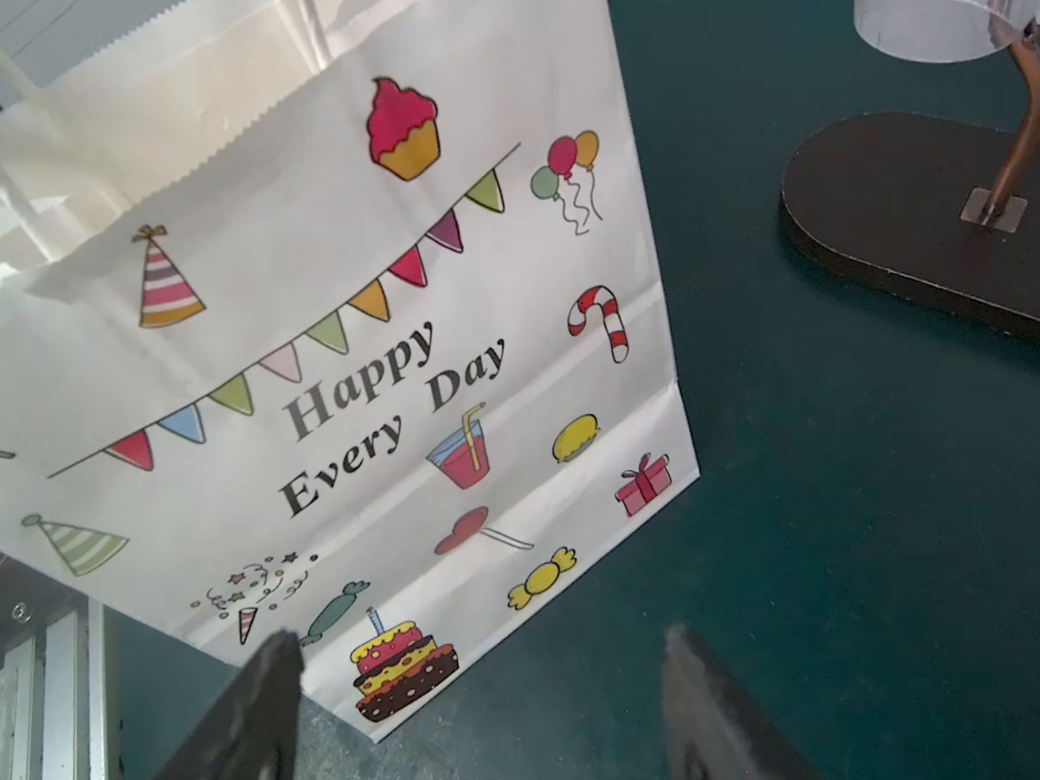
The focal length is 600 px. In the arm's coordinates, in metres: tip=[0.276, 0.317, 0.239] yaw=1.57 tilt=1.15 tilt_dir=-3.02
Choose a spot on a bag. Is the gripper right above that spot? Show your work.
Bag: at (334, 360)
Where the gripper would land: (603, 775)
Gap right in the image: about -0.053 m
Gap up in the image: about 0.085 m
Image right, in the arm's axes = (cos(yaw), sin(yaw)) = (cos(1.57), sin(1.57)) = (0.001, 1.000)
Image up, in the arm's axes = (-sin(yaw), cos(yaw)) = (-1.000, 0.001)
Move = gap right * image right + gap up * image up = -0.053 * (0.001, 1.000) + 0.085 * (-1.000, 0.001) = (-0.085, -0.053) m
Target = tip + move = (0.276, 0.317) + (-0.085, -0.053) = (0.191, 0.264) m
Distance to move = sqrt((-0.085)^2 + (-0.053)^2) = 0.100 m
Lined up (within 0.02 m)? 0.100 >= 0.02, so no
